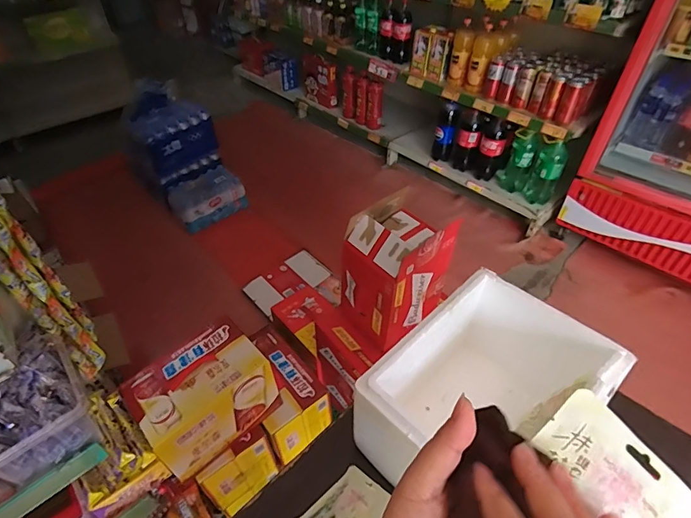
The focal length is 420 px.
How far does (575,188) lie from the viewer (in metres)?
1.68

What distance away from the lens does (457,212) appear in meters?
2.07

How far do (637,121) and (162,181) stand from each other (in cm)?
192.5

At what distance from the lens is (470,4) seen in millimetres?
1654

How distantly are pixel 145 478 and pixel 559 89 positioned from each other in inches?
68.33

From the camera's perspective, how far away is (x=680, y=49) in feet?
4.57

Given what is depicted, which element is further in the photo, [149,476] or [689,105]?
[689,105]

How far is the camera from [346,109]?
2.39 metres

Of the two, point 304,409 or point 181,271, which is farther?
point 181,271

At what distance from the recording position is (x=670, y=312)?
161.9cm

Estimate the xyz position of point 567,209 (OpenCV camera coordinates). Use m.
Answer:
(0.853, -0.192, 1.723)

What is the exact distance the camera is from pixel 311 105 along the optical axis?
2.63 m

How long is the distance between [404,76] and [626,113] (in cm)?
91.2

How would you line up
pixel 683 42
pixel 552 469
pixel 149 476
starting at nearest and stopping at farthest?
pixel 552 469 < pixel 149 476 < pixel 683 42

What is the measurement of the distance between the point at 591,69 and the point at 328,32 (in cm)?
129.1

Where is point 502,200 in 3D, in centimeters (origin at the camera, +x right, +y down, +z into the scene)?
(66.9, -25.5, 189.3)

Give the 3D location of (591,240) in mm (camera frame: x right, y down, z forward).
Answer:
(978, -73, 1788)

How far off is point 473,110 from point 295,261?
0.99m

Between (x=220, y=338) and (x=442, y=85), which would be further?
(x=442, y=85)

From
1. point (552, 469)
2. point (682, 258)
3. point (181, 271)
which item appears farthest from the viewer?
point (181, 271)

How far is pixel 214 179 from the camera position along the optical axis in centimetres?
196.2

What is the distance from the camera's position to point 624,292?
1.68 meters

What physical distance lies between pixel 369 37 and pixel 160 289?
1.59 meters
